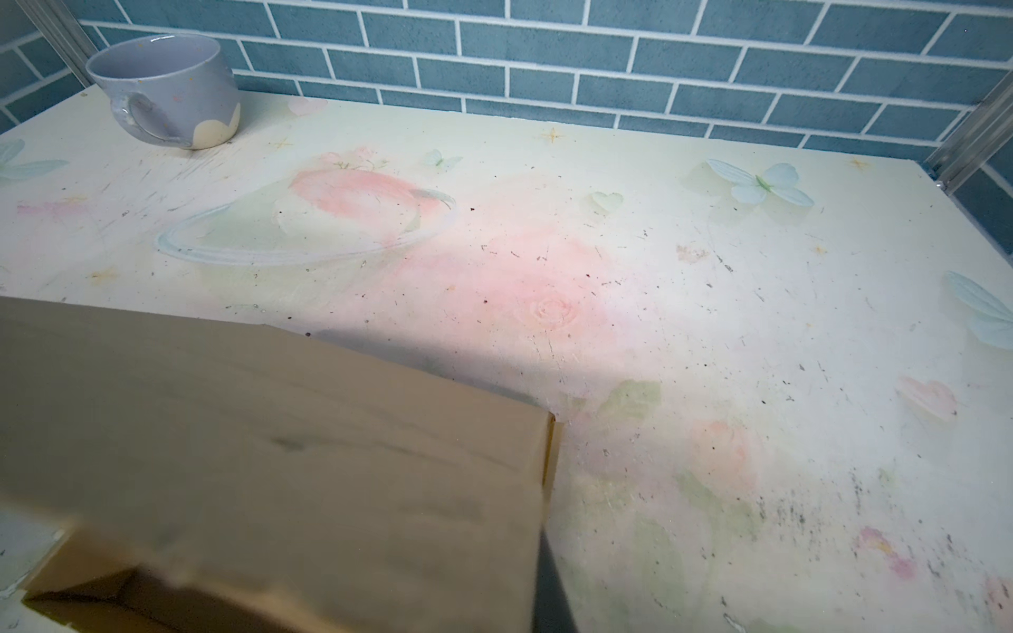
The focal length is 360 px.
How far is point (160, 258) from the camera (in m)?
0.323
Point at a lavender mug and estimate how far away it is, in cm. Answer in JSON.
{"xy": [166, 82], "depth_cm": 35.4}
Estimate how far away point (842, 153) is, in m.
0.488
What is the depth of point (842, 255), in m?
0.352
